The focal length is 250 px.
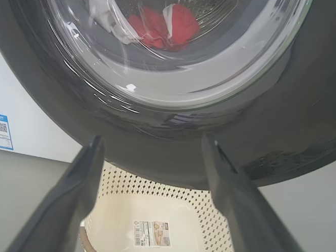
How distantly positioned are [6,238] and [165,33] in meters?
0.461

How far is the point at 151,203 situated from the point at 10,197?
0.974 feet

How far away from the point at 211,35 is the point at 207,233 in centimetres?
40.5

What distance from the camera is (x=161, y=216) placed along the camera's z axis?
1.853 ft

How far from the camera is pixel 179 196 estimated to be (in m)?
0.597

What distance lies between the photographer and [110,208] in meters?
0.540

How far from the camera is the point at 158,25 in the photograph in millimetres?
425

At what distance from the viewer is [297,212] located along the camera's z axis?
697mm

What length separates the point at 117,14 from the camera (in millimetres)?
401

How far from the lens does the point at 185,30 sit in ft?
1.402

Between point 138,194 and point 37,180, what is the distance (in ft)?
0.743

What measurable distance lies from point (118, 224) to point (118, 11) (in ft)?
1.369

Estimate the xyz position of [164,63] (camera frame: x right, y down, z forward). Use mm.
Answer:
(-7, -106, 411)

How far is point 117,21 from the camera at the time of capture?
1.330ft

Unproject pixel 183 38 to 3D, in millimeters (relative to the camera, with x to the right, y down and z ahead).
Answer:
(27, -156, 428)

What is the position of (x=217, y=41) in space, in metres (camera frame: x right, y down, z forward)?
(0.081, -0.139, 0.398)

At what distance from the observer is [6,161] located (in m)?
0.543

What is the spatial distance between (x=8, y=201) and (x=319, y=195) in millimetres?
820
